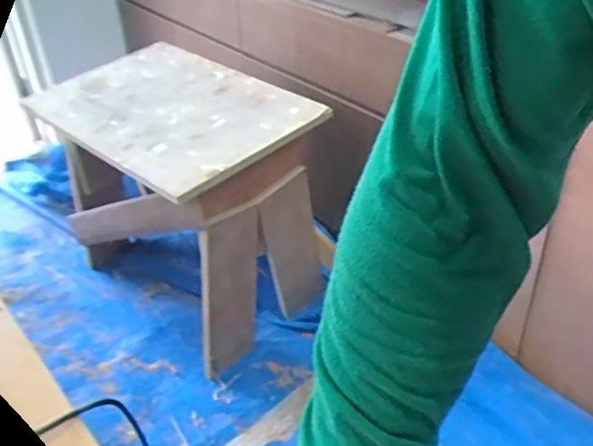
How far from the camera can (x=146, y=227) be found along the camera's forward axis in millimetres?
1319

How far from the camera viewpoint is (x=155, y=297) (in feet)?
5.232

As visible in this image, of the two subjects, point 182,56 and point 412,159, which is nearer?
point 412,159

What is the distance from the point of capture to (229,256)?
131.3 centimetres

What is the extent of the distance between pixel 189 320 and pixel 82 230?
352mm

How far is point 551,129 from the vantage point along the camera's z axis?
0.963 ft

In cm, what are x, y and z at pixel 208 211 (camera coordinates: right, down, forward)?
(-16.6, -2.2, 117.8)

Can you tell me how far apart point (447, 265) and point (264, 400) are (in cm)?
110.6

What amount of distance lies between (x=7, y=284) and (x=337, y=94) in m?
0.964

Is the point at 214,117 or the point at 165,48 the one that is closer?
the point at 214,117

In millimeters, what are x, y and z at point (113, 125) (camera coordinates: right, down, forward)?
(-367, -195, 1248)

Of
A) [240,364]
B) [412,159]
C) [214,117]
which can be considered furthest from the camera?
[240,364]

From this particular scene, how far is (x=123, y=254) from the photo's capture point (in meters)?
1.710

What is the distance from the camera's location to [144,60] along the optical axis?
148.3 cm

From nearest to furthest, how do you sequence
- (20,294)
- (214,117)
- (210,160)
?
(210,160) → (214,117) → (20,294)

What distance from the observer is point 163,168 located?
1.150 meters

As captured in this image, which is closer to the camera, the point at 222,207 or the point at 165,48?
the point at 222,207

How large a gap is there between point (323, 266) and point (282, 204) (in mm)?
279

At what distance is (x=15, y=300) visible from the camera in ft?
5.185

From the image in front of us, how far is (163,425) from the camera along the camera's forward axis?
4.285ft

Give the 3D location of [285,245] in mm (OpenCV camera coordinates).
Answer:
(-25, 53, 1454)

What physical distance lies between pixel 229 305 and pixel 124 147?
1.378 feet

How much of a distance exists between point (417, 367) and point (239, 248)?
39.53 inches
